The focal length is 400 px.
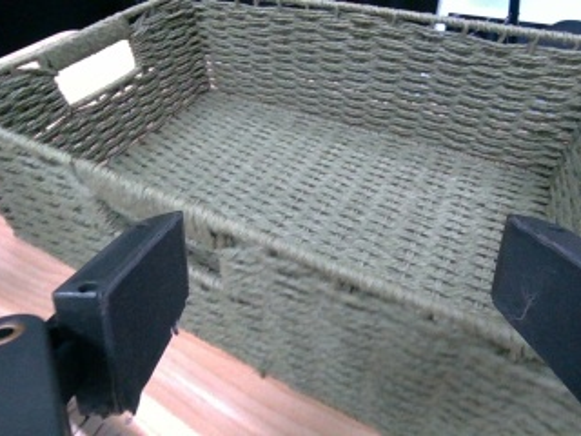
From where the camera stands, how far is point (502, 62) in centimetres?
29.6

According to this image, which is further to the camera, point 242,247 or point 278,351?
point 278,351

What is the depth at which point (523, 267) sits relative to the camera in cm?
8.5

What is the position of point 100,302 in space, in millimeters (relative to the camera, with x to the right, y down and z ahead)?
(-30, 13, 63)

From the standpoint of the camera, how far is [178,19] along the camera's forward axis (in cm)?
39.5

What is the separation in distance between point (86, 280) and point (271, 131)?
1.168 feet

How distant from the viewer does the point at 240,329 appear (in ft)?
0.687

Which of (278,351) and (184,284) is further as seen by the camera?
(278,351)

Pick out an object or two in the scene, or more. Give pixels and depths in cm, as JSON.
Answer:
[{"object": "bare basket", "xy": [353, 182], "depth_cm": 34.4}]

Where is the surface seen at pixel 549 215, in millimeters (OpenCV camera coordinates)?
(196, -2, 292)

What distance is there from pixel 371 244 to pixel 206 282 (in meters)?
0.142

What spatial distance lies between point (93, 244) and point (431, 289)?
0.719 feet

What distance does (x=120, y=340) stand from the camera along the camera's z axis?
6.7 centimetres

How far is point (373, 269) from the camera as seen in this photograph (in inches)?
10.99

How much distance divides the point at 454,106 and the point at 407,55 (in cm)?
6.0

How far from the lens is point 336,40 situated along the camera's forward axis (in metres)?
0.352

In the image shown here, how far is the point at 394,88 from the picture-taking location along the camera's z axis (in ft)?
1.155
